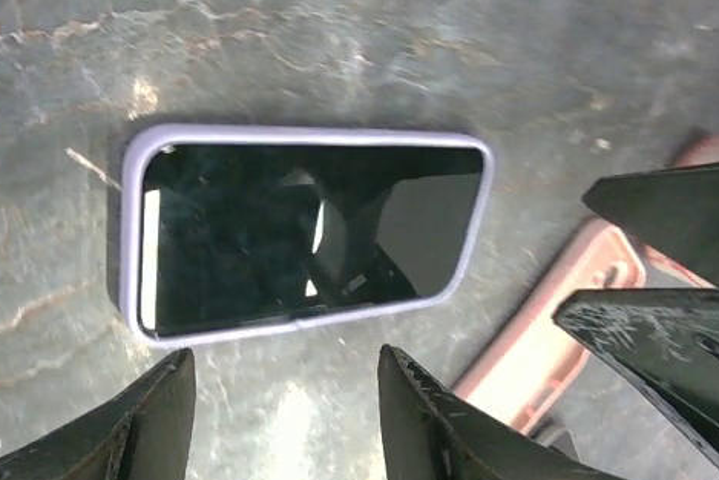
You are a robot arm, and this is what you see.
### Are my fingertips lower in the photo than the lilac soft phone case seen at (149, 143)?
yes

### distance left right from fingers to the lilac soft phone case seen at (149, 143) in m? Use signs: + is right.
-0.040

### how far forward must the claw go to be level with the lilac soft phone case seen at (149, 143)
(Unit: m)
0.064

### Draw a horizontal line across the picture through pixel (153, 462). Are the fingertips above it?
yes

